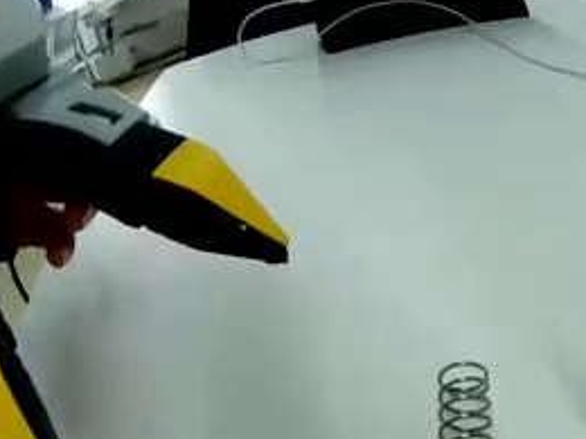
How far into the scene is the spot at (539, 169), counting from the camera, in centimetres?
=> 21.4 cm
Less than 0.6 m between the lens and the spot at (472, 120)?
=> Yes
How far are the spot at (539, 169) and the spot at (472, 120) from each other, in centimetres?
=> 7.0 cm
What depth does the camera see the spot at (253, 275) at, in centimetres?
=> 21.2 cm
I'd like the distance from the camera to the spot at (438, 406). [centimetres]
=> 13.4 cm
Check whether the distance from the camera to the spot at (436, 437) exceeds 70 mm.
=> Yes
